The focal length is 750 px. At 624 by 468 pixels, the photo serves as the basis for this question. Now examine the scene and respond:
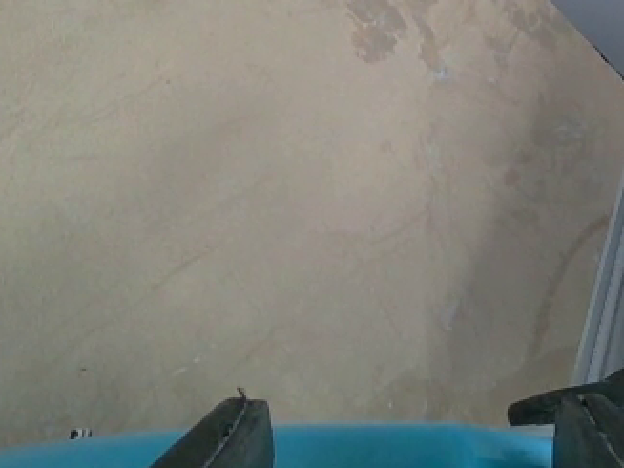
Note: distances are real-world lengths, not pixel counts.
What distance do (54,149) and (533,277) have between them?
0.27m

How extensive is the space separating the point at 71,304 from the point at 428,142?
0.22m

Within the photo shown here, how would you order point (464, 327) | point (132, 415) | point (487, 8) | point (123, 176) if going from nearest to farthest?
point (132, 415)
point (123, 176)
point (464, 327)
point (487, 8)

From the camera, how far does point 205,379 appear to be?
0.29 m

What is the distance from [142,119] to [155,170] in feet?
0.08

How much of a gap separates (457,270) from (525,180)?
101 mm

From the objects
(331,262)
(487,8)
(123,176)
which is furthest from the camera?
(487,8)

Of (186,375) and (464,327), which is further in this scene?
(464,327)

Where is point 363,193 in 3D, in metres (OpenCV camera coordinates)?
(0.027, -0.021, 0.378)

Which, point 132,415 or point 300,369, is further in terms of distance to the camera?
point 300,369

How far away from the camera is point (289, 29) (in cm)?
39.6

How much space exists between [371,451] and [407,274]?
0.887 feet

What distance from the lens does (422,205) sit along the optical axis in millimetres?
398

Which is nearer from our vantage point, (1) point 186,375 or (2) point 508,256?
(1) point 186,375

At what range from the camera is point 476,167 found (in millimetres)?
436

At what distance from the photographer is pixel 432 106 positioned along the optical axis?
17.14 inches

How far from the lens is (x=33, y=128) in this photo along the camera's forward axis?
0.30 m

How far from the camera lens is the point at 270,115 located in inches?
14.35

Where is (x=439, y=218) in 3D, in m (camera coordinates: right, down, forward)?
(0.070, -0.008, 0.402)

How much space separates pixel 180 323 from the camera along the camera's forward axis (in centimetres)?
29.8

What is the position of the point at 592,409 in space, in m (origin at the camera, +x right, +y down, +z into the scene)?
(0.032, 0.020, 0.084)

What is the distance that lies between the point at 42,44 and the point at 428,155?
206 mm

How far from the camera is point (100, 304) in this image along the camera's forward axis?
0.28m
